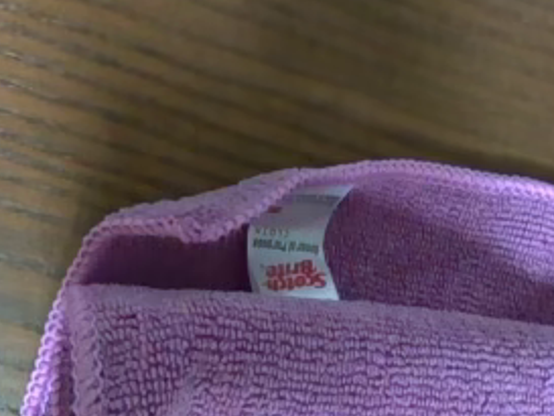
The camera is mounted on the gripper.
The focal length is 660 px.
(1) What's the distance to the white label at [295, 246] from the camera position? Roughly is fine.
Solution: ~15 cm
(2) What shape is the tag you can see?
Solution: Roughly rectangular, slightly curved
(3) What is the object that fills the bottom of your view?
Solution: A purple cloth
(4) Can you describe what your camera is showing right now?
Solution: A folded purple Scotch-Brite cleaning cloth with a white tag lies on a brown wood-grain surface.
